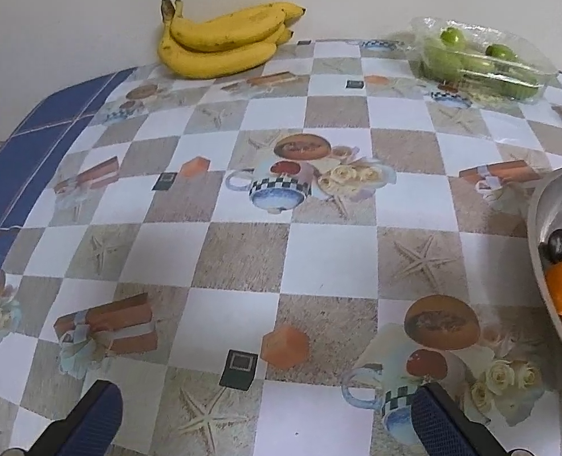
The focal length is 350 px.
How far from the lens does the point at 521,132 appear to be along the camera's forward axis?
0.317 metres

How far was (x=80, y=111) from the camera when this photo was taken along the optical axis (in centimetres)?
49.2

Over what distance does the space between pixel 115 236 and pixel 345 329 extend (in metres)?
0.216

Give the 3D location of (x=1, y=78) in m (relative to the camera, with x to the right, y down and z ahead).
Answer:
(-0.629, -0.381, 0.566)

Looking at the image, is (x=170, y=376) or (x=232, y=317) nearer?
(x=170, y=376)

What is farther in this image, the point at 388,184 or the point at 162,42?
the point at 162,42

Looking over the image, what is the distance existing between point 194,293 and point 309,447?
0.134 m

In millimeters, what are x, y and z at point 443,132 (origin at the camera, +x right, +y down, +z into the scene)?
(164, -102, 322)

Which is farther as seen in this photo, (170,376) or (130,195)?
(130,195)

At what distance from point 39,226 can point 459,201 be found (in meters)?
0.423

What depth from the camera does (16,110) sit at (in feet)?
2.085

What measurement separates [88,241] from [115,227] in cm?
3.2

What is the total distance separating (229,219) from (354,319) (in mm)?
131

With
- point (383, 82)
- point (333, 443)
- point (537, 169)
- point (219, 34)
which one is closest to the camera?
point (333, 443)

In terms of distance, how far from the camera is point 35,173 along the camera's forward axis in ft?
1.315

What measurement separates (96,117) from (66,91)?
0.777 ft

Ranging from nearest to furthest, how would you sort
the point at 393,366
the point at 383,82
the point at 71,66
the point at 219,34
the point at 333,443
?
the point at 333,443 → the point at 393,366 → the point at 383,82 → the point at 219,34 → the point at 71,66

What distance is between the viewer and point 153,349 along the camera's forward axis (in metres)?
0.219

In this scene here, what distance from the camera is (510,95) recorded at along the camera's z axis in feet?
1.168

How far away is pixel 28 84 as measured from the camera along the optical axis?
585 millimetres

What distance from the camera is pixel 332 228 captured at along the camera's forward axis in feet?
0.871

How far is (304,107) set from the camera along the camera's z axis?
1.220 ft

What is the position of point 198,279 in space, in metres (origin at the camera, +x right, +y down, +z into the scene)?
(-0.061, 0.037, 0.252)
